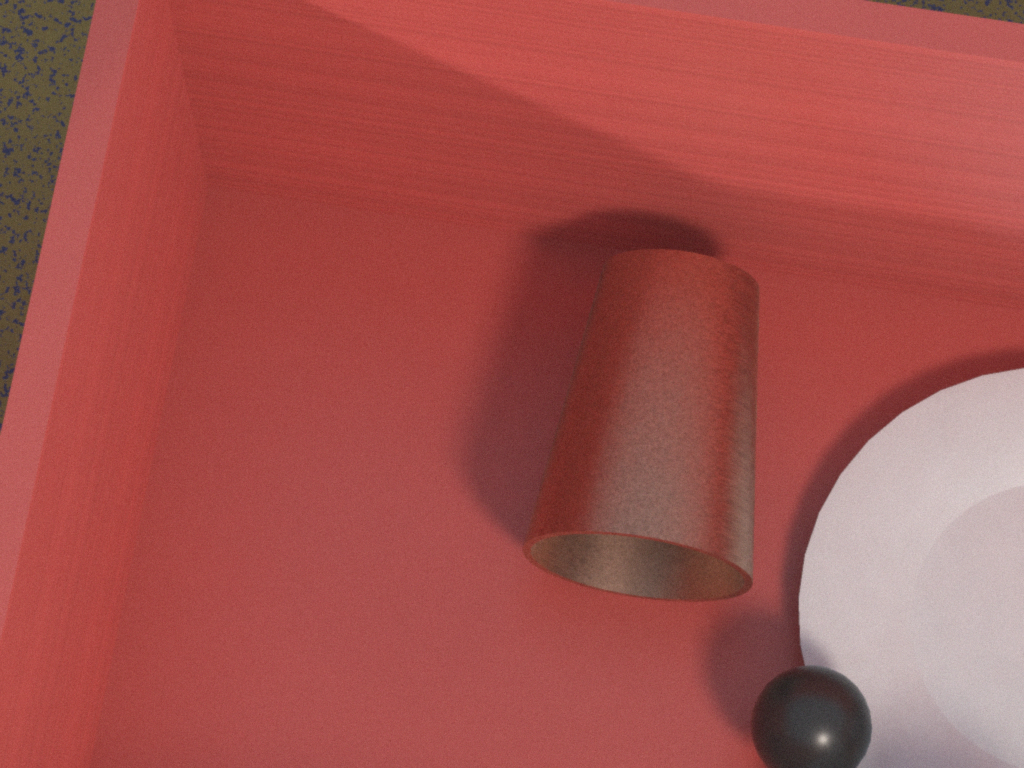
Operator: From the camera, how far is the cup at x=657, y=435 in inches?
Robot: 44.1
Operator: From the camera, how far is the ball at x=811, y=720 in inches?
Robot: 43.8
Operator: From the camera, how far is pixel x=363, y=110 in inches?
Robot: 44.7
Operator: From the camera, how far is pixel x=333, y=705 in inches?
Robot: 46.0
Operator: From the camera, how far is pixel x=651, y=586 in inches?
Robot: 46.4
